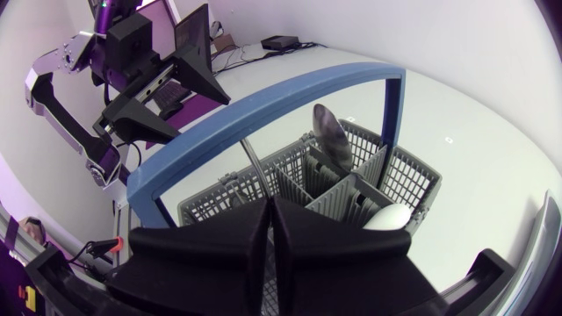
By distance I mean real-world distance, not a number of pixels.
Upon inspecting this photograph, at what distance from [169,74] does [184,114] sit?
534mm

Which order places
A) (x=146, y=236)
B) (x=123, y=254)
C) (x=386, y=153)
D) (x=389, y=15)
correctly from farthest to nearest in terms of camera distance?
(x=389, y=15) → (x=123, y=254) → (x=386, y=153) → (x=146, y=236)

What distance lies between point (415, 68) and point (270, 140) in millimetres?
568

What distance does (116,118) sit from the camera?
14.0 centimetres

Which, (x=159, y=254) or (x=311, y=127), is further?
(x=311, y=127)

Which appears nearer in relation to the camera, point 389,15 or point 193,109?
point 389,15

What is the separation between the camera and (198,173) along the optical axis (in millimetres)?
425

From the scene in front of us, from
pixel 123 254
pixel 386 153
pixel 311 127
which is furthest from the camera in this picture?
pixel 311 127

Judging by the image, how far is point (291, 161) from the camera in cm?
22.6

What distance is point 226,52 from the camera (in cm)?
142.3

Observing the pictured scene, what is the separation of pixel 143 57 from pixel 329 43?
2.909 feet

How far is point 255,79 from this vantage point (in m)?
0.756

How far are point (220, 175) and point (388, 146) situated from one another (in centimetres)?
32.0

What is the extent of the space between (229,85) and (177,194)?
534 mm

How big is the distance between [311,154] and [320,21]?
859 millimetres

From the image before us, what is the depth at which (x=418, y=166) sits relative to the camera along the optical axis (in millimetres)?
165

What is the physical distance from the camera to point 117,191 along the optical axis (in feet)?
1.126

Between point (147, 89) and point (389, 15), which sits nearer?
point (147, 89)

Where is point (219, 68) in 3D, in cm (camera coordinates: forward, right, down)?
(107.3, -31.5, -46.7)

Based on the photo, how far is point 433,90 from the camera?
420 mm

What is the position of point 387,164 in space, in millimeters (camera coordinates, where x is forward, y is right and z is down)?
(205, 133, 19)

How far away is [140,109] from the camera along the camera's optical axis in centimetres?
15.2

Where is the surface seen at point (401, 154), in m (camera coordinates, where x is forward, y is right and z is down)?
(0.190, 0.144, 0.007)
